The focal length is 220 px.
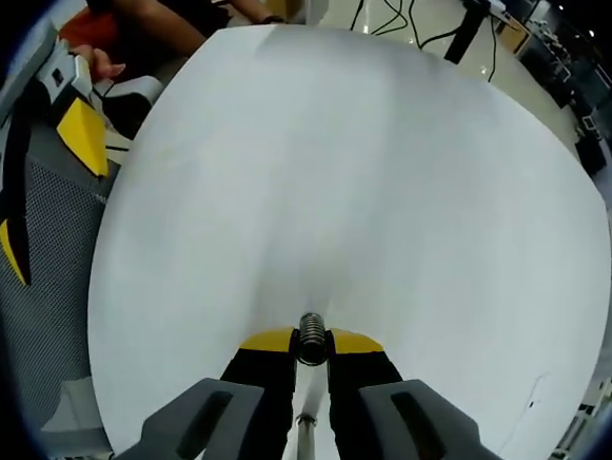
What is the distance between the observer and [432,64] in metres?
0.210

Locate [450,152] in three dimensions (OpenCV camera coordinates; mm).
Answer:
(140, -76, 175)

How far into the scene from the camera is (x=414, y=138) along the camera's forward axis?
17.8 centimetres

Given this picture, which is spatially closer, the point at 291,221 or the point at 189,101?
the point at 291,221

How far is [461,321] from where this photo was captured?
14.1cm

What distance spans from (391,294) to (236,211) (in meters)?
0.130

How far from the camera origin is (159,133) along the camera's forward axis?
0.185 metres

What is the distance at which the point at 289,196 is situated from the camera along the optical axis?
6.50 inches

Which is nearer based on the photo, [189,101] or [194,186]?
[194,186]

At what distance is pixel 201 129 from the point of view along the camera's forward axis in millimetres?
183

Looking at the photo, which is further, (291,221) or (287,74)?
(287,74)

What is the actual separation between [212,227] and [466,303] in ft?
0.708

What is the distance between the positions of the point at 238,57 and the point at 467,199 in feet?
0.996

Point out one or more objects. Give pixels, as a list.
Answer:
- blurred metal pin (304, 433)

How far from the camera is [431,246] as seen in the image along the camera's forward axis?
15.6 centimetres

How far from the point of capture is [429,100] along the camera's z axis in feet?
0.626

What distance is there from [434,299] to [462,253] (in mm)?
47

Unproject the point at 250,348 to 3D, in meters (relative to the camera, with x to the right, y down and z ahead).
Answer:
(-0.024, 0.050, 0.083)
